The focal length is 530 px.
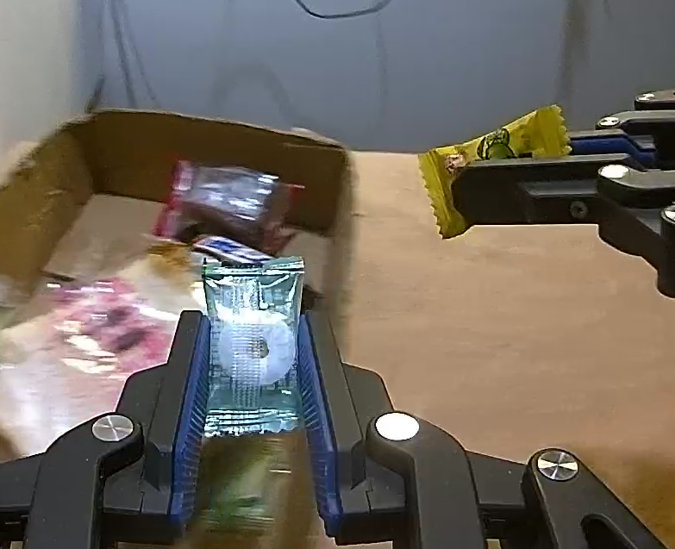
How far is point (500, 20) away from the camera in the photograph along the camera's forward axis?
67.5cm

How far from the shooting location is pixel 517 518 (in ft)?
0.244

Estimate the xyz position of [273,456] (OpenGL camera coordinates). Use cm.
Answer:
(-2.3, -7.3, -20.0)

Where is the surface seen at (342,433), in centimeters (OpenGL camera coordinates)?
(0.1, -2.7, -8.6)

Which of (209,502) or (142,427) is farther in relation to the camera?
(209,502)

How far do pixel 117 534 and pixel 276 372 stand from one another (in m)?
0.055

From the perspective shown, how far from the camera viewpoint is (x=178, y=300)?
183mm

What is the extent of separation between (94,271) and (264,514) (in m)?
0.149

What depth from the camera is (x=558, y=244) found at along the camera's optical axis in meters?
0.326

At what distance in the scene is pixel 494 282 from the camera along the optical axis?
0.295 metres

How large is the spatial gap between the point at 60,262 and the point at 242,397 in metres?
0.184

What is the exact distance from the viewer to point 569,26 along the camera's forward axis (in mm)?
694

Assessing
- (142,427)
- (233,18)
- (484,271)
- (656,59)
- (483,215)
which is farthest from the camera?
(656,59)

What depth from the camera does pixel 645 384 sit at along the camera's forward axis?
25.3 centimetres

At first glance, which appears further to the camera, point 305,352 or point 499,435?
point 499,435

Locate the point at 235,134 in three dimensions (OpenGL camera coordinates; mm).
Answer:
(-53, 73, -266)

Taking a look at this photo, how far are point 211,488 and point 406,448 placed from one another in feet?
0.422

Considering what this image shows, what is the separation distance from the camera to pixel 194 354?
0.104 m

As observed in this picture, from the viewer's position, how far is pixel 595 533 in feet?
0.215

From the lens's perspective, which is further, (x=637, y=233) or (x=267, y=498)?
(x=267, y=498)

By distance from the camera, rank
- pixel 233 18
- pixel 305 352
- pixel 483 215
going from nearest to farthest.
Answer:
pixel 305 352
pixel 483 215
pixel 233 18

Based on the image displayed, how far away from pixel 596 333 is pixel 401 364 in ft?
0.396
